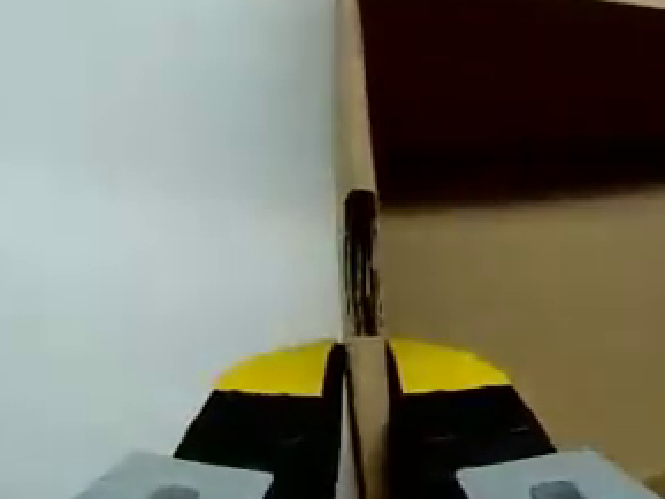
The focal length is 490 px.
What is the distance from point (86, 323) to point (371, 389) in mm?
132

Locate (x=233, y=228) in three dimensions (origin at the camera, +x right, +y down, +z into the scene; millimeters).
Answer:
(-39, -7, 191)

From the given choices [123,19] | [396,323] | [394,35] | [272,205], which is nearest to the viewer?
[394,35]

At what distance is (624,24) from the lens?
0.405ft

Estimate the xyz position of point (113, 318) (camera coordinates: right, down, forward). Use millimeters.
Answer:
(-84, 31, 176)

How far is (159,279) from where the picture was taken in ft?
0.598

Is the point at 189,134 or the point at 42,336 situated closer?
the point at 42,336

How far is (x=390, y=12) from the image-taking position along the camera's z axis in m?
0.126

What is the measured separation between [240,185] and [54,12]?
18.1 cm

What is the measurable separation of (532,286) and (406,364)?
0.091 meters

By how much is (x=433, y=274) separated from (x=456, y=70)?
0.072 metres

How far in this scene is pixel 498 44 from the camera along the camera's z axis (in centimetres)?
13.5

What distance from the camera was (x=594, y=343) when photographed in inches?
6.25

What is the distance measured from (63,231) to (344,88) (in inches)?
5.79

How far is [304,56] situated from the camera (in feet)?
0.734

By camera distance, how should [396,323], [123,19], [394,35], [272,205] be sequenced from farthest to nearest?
[123,19] > [272,205] > [396,323] > [394,35]

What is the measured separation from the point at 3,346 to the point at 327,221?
0.149 metres

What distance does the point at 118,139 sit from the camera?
0.206 meters

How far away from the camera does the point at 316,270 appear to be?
184 mm

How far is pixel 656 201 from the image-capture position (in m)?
0.179

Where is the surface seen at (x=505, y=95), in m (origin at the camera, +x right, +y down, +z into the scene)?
(0.060, -0.052, 0.155)

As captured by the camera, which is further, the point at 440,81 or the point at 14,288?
the point at 14,288
